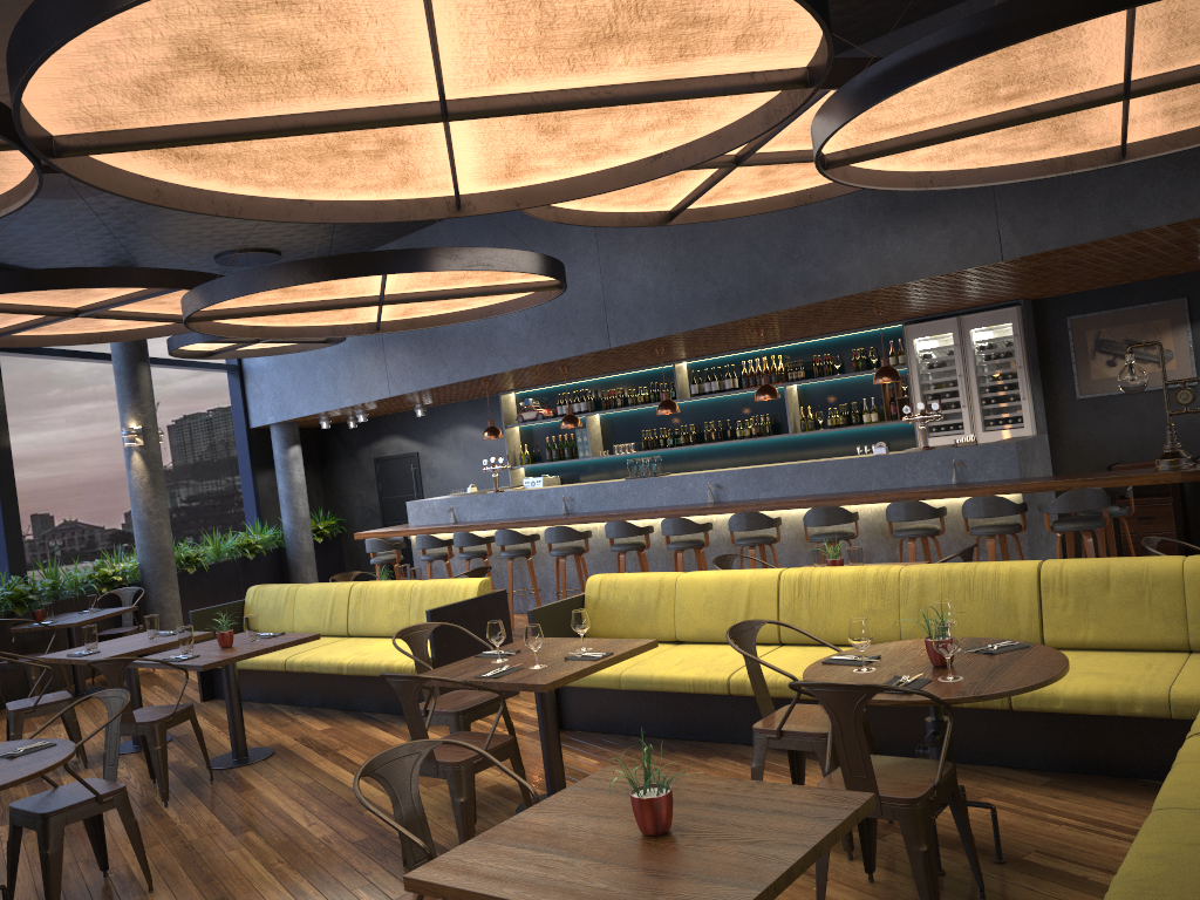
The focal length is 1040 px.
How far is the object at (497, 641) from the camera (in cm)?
531.2
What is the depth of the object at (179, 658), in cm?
672.8
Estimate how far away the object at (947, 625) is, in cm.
433.2
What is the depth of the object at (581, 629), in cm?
532.3
